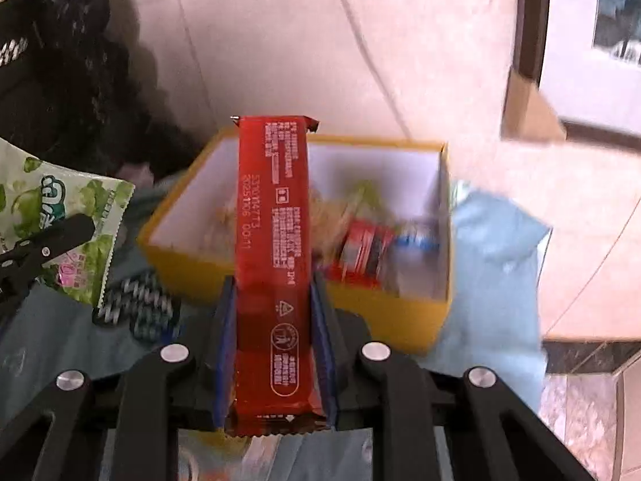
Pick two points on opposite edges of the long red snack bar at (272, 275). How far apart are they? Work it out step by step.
Physical span ≈ 2.4 cm
Edge pixels: (235, 275), (310, 275)
Span in pixels = 310 − 235 = 75 px
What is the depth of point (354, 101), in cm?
49.0
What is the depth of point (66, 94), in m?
0.53
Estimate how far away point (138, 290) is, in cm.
46.8
